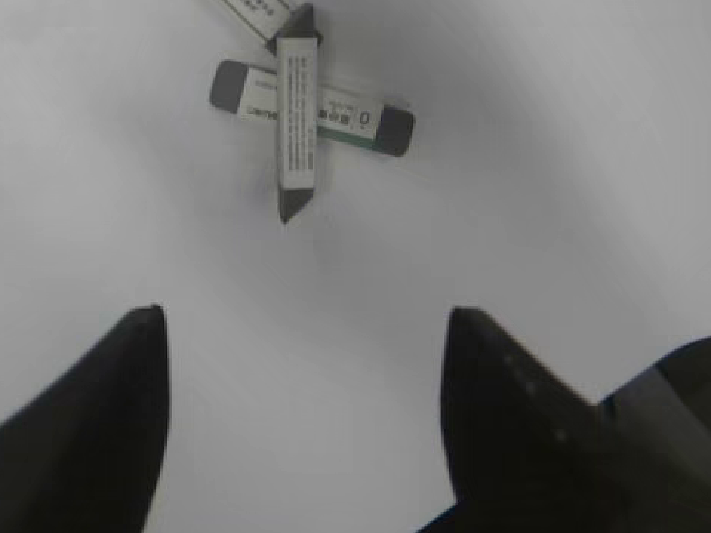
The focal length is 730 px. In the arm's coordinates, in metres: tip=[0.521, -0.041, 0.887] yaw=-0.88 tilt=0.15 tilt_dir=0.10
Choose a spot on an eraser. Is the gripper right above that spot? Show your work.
Eraser: at (356, 119)
Going straight down, the gripper lands at: (272, 205)
Error right in the picture ≈ 0.024 m
Error up in the picture ≈ 0.026 m
Picture right, in the arm's axes = (cos(yaw), sin(yaw)) = (cos(-0.88), sin(-0.88)) = (0.637, -0.771)
Picture up, in the arm's axes = (-sin(yaw), cos(yaw)) = (0.771, 0.637)
Move = error right × picture right + error up × picture up = 0.024 × (0.637, -0.771) + 0.026 × (0.771, 0.637) = (0.035, -0.002) m
New position = tip + move = (0.521, -0.041) + (0.035, -0.002) = (0.556, -0.043) m
Distance to move = √(0.035² + (-0.002)²) = 0.035 m
Lined up (within 0.02 m)? 0.035 ≥ 0.02, so no
